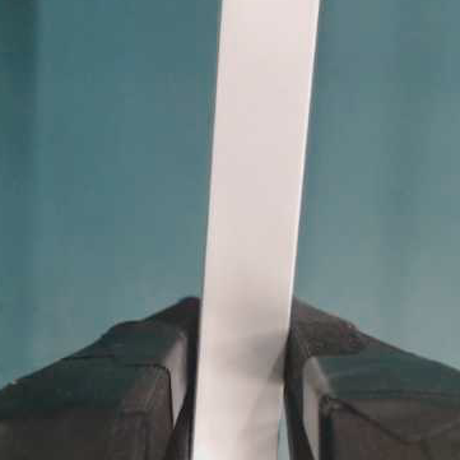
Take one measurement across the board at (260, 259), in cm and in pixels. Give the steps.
Real size ≈ 1.5 cm
Endpoints: (205, 256), (294, 262)
Size in pixels = √((294 − 205)² + (262 − 256)²) = 89 px
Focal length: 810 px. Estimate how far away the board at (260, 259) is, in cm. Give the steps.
Depth = focal length × real size ÷ size in pixels = 810 × 1.5 ÷ 89 = 13.7 cm
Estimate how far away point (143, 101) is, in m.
0.466
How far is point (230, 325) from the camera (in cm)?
13.4
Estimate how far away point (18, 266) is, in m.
0.483
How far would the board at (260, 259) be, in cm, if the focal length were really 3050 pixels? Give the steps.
Depth = focal length × real size ÷ size in pixels = 3050 × 1.5 ÷ 89 = 51.4 cm
